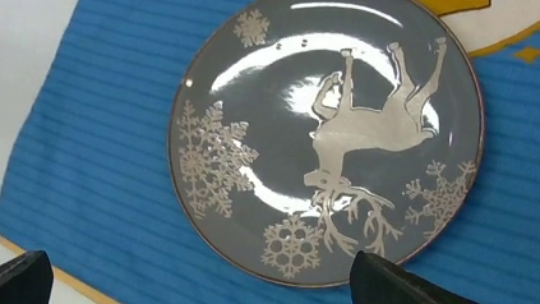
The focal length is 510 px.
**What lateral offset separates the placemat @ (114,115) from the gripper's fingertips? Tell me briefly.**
Around 72 millimetres left.

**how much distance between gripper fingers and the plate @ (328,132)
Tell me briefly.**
About 227 millimetres straight-line.

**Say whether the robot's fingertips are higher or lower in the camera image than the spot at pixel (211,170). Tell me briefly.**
In the camera image, the robot's fingertips appear lower than the spot at pixel (211,170).

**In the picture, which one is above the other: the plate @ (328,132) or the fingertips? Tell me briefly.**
In the picture, the plate @ (328,132) is above the fingertips.

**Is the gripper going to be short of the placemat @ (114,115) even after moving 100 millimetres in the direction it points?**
yes

